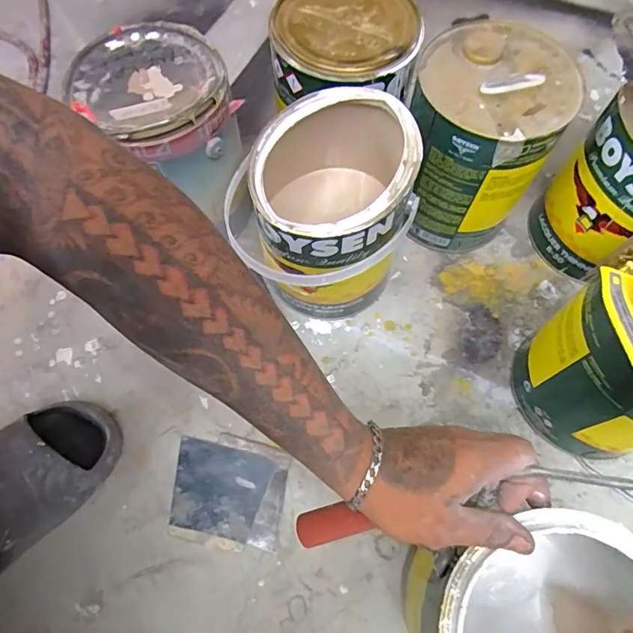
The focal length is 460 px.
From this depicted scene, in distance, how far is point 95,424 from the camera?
498 mm

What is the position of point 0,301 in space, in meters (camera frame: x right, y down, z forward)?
(-0.401, -0.019, 0.580)

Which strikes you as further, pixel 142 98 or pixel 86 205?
pixel 142 98

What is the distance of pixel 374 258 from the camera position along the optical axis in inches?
15.75

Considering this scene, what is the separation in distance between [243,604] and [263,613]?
2.2 centimetres

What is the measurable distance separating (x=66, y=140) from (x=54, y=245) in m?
0.041

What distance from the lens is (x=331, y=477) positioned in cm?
27.8

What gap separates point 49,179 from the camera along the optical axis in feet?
0.569

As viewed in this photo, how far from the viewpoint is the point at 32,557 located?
475 mm

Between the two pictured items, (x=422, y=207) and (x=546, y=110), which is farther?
(x=422, y=207)

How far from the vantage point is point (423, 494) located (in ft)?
0.895

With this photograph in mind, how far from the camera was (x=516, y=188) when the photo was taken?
50.9 centimetres

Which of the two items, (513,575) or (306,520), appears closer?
(306,520)

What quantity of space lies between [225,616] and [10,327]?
1.391ft

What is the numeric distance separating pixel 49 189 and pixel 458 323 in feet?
1.622

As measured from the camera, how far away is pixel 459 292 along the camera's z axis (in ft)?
1.949

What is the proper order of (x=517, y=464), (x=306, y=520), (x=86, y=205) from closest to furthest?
(x=86, y=205), (x=517, y=464), (x=306, y=520)

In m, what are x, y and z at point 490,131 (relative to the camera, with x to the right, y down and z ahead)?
(0.167, -0.178, 0.439)

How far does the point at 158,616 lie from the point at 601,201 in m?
0.630

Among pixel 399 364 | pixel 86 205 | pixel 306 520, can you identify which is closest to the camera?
pixel 86 205

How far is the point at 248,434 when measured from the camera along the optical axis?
20.59 inches

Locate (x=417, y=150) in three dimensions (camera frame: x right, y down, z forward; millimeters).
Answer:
(94, -153, 423)

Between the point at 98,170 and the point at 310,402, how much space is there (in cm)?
15.6
